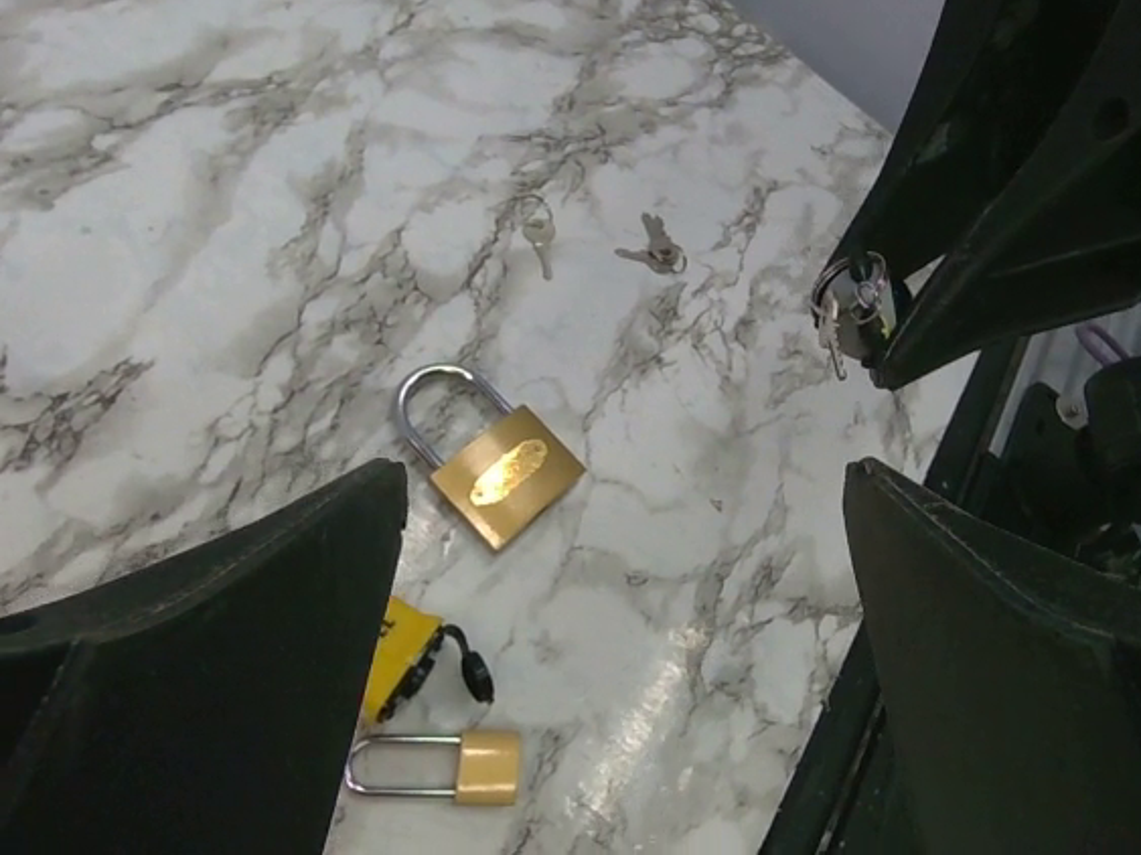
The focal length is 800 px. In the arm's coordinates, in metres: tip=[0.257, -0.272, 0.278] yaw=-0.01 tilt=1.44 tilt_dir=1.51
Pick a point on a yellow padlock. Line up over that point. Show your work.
Yellow padlock: at (412, 637)
Spot straight below the gripper: (427, 705)
Error right in the picture ≈ -0.014 m
Error up in the picture ≈ 0.022 m
Picture right, in the arm's axes = (cos(yaw), sin(yaw)) = (cos(-0.01), sin(-0.01)) = (1.000, -0.010)
Picture up, in the arm's axes = (-sin(yaw), cos(yaw)) = (0.010, 1.000)
Move = error right × picture right + error up × picture up = -0.014 × (1.000, -0.010) + 0.022 × (0.010, 1.000) = (-0.014, 0.022) m
Target = tip + move = (0.257, -0.272) + (-0.014, 0.022) = (0.243, -0.250) m
Distance to move = √((-0.014)² + 0.022²) = 0.026 m
Lined up to begin with (within 0.02 m)? 0.026 ≥ 0.02, so no
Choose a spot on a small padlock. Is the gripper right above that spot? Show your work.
Small padlock: at (515, 469)
Spot straight below the gripper: (427, 705)
Error right in the picture ≈ 0.026 m
Error up in the picture ≈ 0.112 m
Picture right, in the arm's axes = (cos(yaw), sin(yaw)) = (cos(-0.01), sin(-0.01)) = (1.000, -0.010)
Picture up, in the arm's axes = (-sin(yaw), cos(yaw)) = (0.010, 1.000)
Move = error right × picture right + error up × picture up = 0.026 × (1.000, -0.010) + 0.112 × (0.010, 1.000) = (0.027, 0.112) m
Target = tip + move = (0.257, -0.272) + (0.027, 0.112) = (0.284, -0.160) m
Distance to move = √(0.027² + 0.112²) = 0.115 m
Lined up (within 0.02 m)? 0.115 ≥ 0.02, so no
